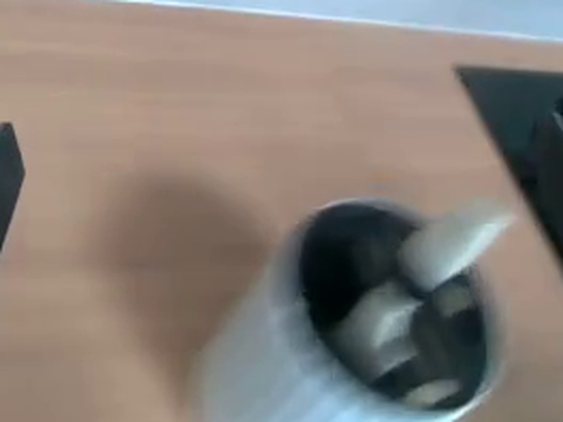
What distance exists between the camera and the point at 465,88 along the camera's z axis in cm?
93.8

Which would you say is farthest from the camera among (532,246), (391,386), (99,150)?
(532,246)

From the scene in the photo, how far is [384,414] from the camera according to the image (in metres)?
0.39

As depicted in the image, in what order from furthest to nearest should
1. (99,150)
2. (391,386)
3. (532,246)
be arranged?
(532,246)
(99,150)
(391,386)

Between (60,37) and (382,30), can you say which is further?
(382,30)

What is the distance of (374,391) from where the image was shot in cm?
39.7

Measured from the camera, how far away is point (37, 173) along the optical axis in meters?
0.60

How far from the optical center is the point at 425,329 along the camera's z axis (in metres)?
0.41

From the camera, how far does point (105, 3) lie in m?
0.75

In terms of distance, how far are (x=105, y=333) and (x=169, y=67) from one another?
0.32 metres

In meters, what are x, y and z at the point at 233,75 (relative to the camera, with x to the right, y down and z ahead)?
(-0.055, -0.154, 0.775)

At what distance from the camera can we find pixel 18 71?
659mm

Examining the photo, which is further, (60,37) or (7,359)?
(60,37)

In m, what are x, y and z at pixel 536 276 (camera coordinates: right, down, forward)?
(0.280, 0.070, 0.792)

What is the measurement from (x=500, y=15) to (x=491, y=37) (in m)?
0.03

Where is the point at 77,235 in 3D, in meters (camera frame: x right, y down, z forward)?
(-0.175, 0.020, 0.586)

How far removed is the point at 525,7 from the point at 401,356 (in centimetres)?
77.9

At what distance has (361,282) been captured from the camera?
1.434ft

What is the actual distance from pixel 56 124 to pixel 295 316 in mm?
354

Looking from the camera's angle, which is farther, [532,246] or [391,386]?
[532,246]

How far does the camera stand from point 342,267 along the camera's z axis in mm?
441

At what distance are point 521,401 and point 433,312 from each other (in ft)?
1.05

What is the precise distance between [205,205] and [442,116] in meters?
0.38
